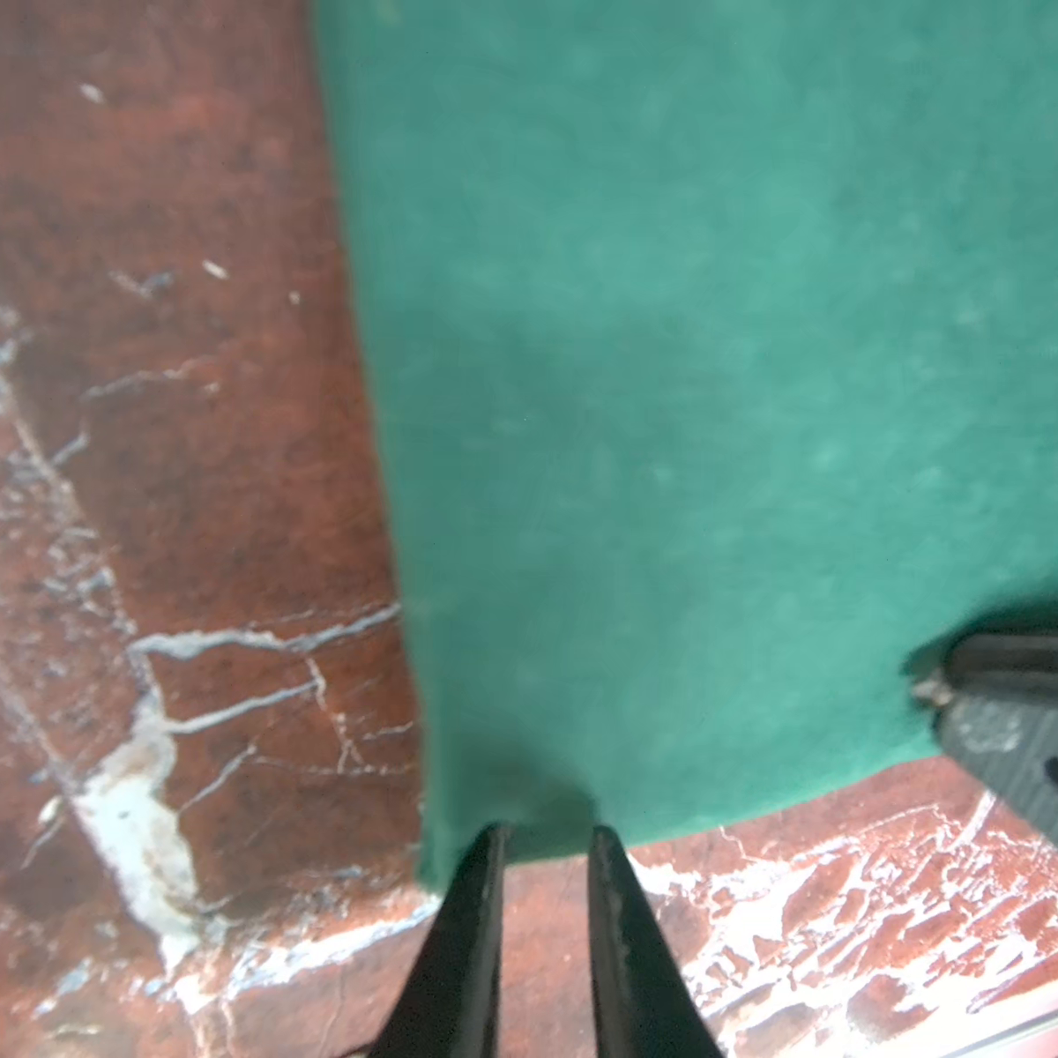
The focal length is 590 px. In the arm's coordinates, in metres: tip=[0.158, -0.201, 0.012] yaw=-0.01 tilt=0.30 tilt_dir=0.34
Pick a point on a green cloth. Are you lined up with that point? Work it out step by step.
Green cloth: pixel (877, 321)
Where the gripper would land: (528, 843)
Gap right in the image ≈ 0.042 m
Gap up in the image ≈ 0.076 m
Image right, in the arm's axes = (cos(yaw), sin(yaw)) = (cos(-0.01), sin(-0.01)) = (1.000, -0.010)
Image up, in the arm's axes = (-sin(yaw), cos(yaw)) = (0.010, 1.000)
Move = gap right × image right + gap up × image up = 0.042 × (1.000, -0.010) + 0.076 × (0.010, 1.000) = (0.043, 0.076) m
New position = tip + move = (0.158, -0.201) + (0.043, 0.076) = (0.201, -0.125) m
Distance to move = √(0.043² + 0.076²) = 0.087 m
Lined up (within 0.02 m)? 0.087 ≥ 0.02, so no
